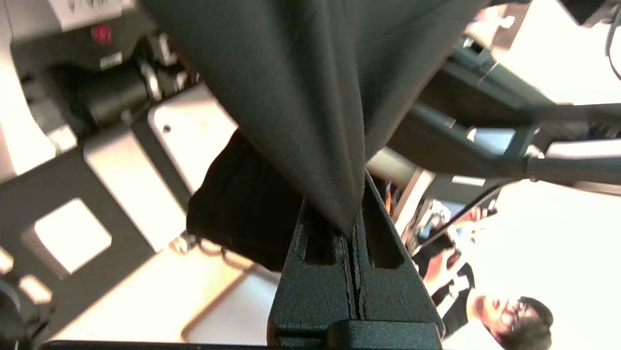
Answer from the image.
The depth of the point at x=130, y=195 is 34.5 cm.
The point at x=176, y=217 and the point at x=89, y=150 differ in depth, and the closer of them is the point at x=89, y=150.
Measured from the camera, the point at x=146, y=212 is 36.0 cm away.
The point at x=168, y=137 appears at a camera distance of 36.2 cm.
The point at x=128, y=83 lies at roughly 60.3 cm from the camera.
Relative to the camera, the point at x=176, y=159 sits at a depth of 36.9 cm.
The point at x=130, y=195 and the point at x=168, y=137 sit about 7.5 cm from each other.
